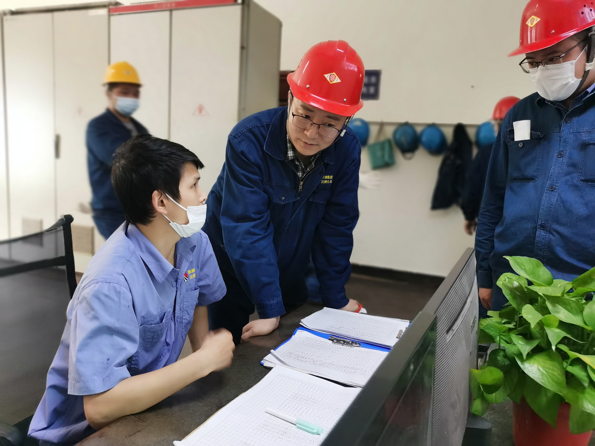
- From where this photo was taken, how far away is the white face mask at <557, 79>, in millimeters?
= 1504
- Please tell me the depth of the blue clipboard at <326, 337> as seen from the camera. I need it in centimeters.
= 140.4
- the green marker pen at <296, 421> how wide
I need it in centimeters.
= 1.2
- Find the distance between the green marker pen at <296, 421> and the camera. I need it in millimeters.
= 1068
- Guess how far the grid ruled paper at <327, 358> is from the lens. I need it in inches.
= 51.0
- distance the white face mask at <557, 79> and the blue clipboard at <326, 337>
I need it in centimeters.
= 87.8
